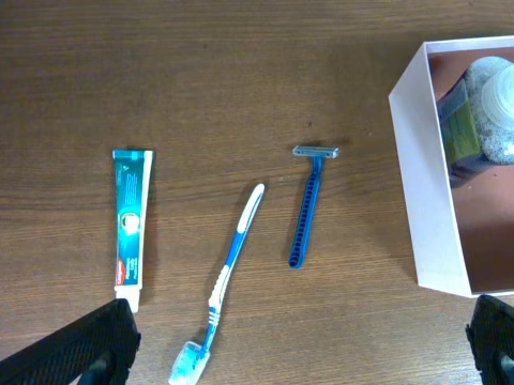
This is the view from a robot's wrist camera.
**Question:** quick one: wrist camera frame, up or down for the fingers to point at the toothbrush @ (194, 354)
Tell me briefly.
**Answer:** Should be down.

**Question:** The toothpaste tube @ (132, 159): nearer than 200 mm to the end effector's fingertips? Reply YES or NO.
**Answer:** NO

**Question:** On which side, left or right, of the fingers is the toothbrush @ (194, 354)? Tell me briefly.
**Answer:** From what I can see, left.

**Question:** Give me the fingertip distance to the blue razor @ (318, 153). Tell me briefly.
**Answer:** Estimated at 245 mm.

**Question:** Is the toothbrush @ (194, 354) still farther away than 57 mm along the line the tool tip is pointing? Reply YES or NO.
**Answer:** YES

